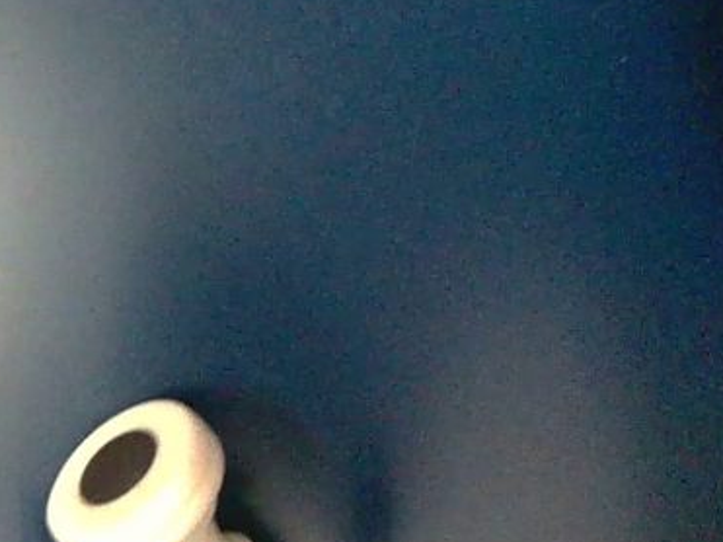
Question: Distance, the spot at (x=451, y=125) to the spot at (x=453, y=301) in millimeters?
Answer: 19

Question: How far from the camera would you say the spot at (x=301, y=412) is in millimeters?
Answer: 98

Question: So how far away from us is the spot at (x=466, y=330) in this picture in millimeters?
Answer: 99

